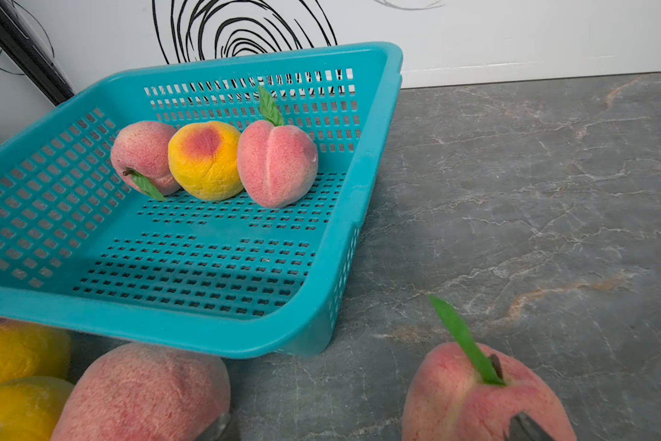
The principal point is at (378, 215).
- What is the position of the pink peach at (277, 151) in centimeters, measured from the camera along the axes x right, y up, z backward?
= [-8.2, 5.0, -27.4]
